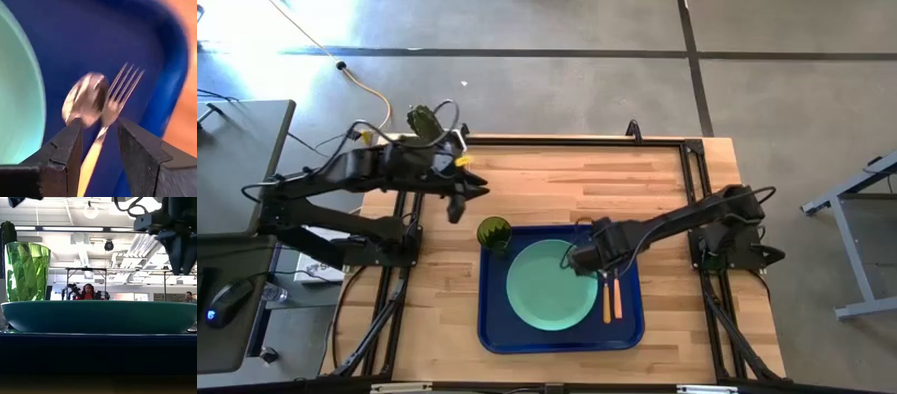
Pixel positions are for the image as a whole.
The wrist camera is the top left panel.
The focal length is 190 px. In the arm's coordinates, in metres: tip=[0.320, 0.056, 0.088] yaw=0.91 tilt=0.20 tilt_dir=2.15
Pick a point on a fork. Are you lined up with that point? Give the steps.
Fork: pixel (118, 92)
Going straight down, the gripper lands at: (87, 94)
Error right in the image ≈ 0.036 m
Error up in the image ≈ 0.001 m
Image right, in the arm's axes = (cos(yaw), sin(yaw)) = (cos(0.91), sin(0.91)) = (0.614, 0.790)
Image up, in the arm's axes = (-sin(yaw), cos(yaw)) = (-0.790, 0.614)
Move = error right × image right + error up × image up = 0.036 × (0.614, 0.790) + 0.001 × (-0.790, 0.614) = (0.021, 0.029) m
New position = tip + move = (0.320, 0.056) + (0.021, 0.029) = (0.341, 0.085) m
Length of the move = √(0.021² + 0.029²) = 0.036 m
Lined up (within 0.02 m)? 0.036 ≥ 0.02, so no
